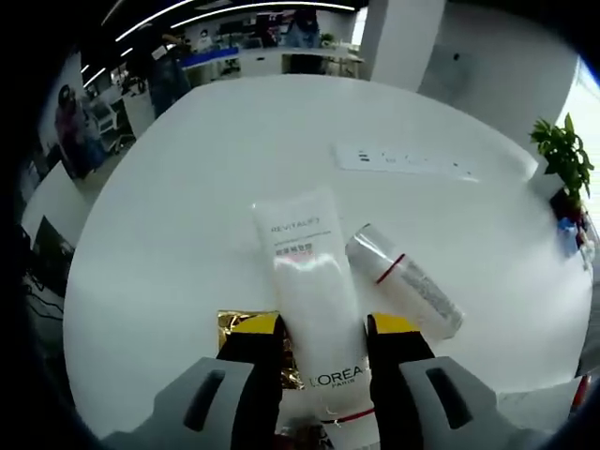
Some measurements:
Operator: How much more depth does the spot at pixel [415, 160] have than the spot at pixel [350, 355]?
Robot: About 185 mm
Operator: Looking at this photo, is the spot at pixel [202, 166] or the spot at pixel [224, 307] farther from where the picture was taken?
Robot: The spot at pixel [202, 166]
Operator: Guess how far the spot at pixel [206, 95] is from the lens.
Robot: About 419 mm
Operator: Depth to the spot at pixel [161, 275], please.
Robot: About 142 mm
